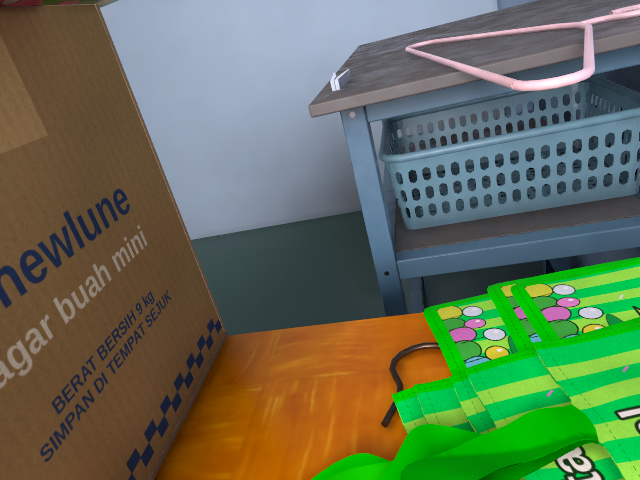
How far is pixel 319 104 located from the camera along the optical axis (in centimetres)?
43.5

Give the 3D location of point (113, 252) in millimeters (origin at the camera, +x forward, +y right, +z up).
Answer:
(262, -111, -7)

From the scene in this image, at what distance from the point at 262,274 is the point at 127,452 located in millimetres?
1247

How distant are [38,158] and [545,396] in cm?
26.4

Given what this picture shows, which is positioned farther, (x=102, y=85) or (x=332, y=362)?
(x=332, y=362)

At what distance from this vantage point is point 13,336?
0.639 feet

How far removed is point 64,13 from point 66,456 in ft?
0.715

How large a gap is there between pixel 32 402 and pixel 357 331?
0.204m

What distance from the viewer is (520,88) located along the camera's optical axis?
28.2cm

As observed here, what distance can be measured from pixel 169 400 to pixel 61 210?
0.130 meters

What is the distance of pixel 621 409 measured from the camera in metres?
0.214

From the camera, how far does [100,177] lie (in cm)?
26.2

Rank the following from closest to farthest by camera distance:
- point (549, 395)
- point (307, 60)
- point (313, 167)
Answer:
point (549, 395) < point (307, 60) < point (313, 167)

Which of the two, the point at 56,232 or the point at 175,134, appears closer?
the point at 56,232

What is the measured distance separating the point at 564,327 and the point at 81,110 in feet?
0.972

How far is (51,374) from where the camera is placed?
0.689ft

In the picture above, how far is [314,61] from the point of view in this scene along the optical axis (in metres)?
1.562

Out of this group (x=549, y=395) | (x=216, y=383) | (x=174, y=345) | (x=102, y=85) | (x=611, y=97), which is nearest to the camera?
(x=549, y=395)

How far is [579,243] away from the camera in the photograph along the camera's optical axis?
0.505m

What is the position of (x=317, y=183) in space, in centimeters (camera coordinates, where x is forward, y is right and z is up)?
(174.6, -0.9, 20.3)

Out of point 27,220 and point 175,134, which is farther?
point 175,134

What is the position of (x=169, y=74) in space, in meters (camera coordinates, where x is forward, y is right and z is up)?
(1.649, -0.510, 0.561)

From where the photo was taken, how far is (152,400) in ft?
0.903
